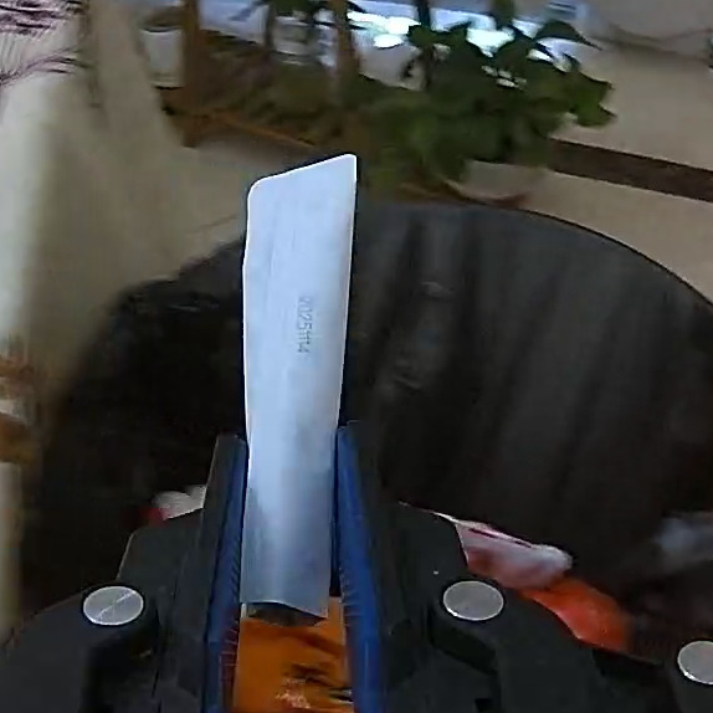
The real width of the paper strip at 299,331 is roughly 1.7 cm.
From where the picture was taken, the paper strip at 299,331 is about 13.5 cm away.
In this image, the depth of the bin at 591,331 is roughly 29.2 cm.
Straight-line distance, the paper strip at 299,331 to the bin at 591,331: 19.9 cm.
